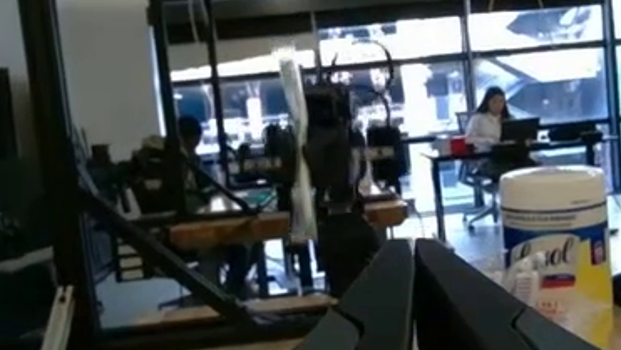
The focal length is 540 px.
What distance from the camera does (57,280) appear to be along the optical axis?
0.749 m

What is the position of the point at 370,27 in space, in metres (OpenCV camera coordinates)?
(0.504, -1.214, 4.467)

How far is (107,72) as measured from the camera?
372.5 cm

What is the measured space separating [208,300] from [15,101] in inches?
128.50

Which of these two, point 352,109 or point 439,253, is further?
point 352,109

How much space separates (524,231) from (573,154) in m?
3.872

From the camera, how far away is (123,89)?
3.720 m

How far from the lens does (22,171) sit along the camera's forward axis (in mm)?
2296

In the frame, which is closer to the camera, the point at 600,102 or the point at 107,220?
the point at 107,220

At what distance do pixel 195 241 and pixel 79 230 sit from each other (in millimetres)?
1031

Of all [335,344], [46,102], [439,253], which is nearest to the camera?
[335,344]

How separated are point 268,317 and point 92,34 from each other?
3447 millimetres

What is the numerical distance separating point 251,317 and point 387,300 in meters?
0.702

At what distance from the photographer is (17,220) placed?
7.182 feet

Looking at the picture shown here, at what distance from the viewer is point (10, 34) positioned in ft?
11.588

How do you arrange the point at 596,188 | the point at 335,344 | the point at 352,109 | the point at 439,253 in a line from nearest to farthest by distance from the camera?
the point at 335,344, the point at 439,253, the point at 596,188, the point at 352,109

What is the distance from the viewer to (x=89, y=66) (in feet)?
12.272

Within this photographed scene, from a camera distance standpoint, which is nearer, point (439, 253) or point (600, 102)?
point (439, 253)

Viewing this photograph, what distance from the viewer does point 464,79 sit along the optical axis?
174.18 inches

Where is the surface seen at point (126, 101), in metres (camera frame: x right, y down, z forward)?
(-1.198, -0.484, 3.724)

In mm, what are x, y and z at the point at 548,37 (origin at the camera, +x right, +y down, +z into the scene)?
(1963, -1135, 4310)

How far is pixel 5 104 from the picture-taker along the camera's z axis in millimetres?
3441

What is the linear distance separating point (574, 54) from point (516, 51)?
487mm
